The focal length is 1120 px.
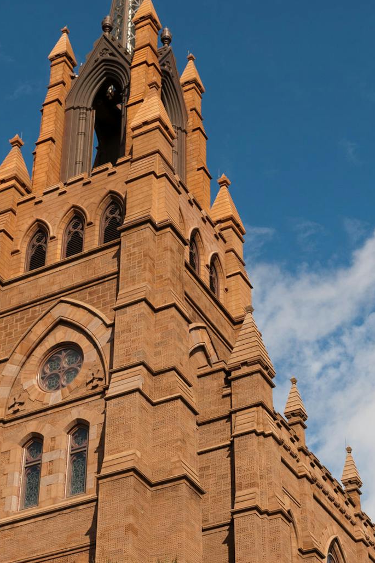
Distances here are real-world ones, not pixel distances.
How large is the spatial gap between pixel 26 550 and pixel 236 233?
592 inches

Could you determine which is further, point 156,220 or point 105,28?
point 105,28

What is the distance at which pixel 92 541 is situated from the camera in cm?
2544

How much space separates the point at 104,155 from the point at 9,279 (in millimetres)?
10033

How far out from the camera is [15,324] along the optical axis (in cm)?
3171

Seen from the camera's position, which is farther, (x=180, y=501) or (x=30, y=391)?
(x=30, y=391)

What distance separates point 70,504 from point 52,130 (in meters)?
15.7

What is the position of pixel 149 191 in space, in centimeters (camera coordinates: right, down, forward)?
(-104, -244, 3100)

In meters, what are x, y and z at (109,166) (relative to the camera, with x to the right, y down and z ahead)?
(-2.33, -3.38, 34.00)

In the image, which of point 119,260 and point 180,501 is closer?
point 180,501

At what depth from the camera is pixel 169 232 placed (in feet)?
99.6

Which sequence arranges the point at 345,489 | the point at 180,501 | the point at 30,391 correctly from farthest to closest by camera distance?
the point at 345,489, the point at 30,391, the point at 180,501

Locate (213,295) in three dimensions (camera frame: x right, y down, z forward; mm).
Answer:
(799, 438, 34120)

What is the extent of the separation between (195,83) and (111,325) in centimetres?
1539

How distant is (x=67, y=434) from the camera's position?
28183mm

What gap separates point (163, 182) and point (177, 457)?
907 cm

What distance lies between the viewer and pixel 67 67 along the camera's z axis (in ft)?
133

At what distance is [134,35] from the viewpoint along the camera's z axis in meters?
40.4

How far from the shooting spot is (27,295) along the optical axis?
32.3 m

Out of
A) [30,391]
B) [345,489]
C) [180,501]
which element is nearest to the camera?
[180,501]

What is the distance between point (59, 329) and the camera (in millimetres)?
30603

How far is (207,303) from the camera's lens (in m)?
33.3

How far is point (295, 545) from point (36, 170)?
635 inches
